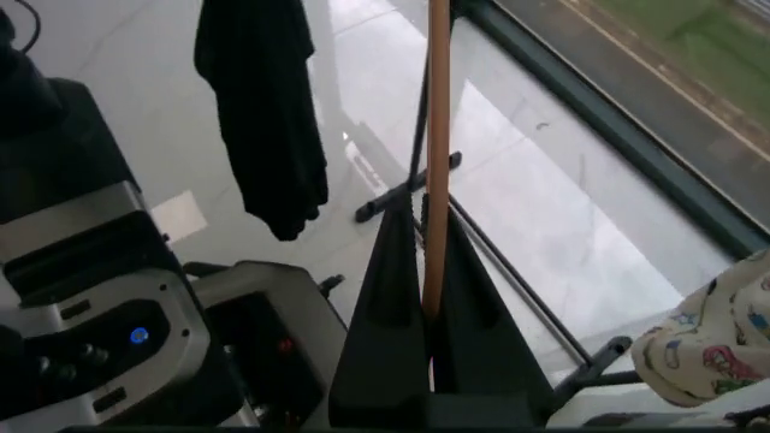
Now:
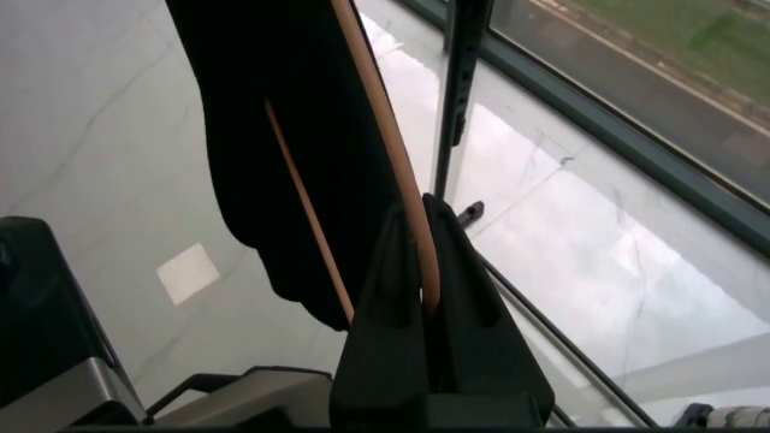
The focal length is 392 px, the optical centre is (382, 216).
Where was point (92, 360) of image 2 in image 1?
[125, 182]
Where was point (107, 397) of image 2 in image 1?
[136, 207]
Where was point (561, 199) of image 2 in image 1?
[532, 158]
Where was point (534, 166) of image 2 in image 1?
[513, 127]
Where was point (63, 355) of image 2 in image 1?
[103, 178]
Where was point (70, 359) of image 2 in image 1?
[111, 178]
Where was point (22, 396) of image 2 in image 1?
[74, 199]
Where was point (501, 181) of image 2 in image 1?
[480, 137]
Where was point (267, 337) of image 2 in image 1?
[253, 249]
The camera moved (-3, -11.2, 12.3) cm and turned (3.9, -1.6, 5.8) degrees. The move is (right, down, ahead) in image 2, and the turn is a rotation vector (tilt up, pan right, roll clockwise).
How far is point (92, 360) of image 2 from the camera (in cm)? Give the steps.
Same point in image 1: (125, 182)
Lens distortion: small
Corrected for the turn = (125, 182) rotated by (-3.9, 1.6, -5.8) degrees = (140, 234)
Parallax in y = 234 - 360 = -126 px
Pixels from centre = 234 - 216 = 18 px
Depth = (focal length * move down - pixels from centre * move ahead) / parallax = (392 * (-11.2) - 18 * 12.3) / (-126) = (-4390.4 - 221.4) / (-126) = -4611.8 / (-126) = 36.6 cm
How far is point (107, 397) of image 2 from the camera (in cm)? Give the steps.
Same point in image 1: (136, 207)
Lens distortion: small
Corrected for the turn = (136, 207) rotated by (-3.9, 1.6, -5.8) degrees = (152, 258)
Parallax in y = 258 - 397 = -139 px
Pixels from centre = 258 - 216 = 42 px
Depth = (focal length * move down - pixels from centre * move ahead) / parallax = (392 * (-11.2) - 42 * 12.3) / (-139) = (-4390.4 - 516.6) / (-139) = -4907 / (-139) = 35.3 cm
